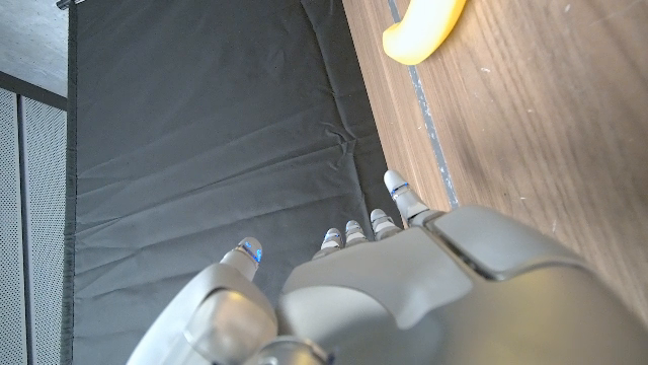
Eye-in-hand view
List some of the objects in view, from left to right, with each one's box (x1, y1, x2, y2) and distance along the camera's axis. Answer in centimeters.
- black fabric curtain: [62, 0, 398, 364]; 58.3 cm
- yellow banana: [383, 0, 466, 65]; 15.9 cm

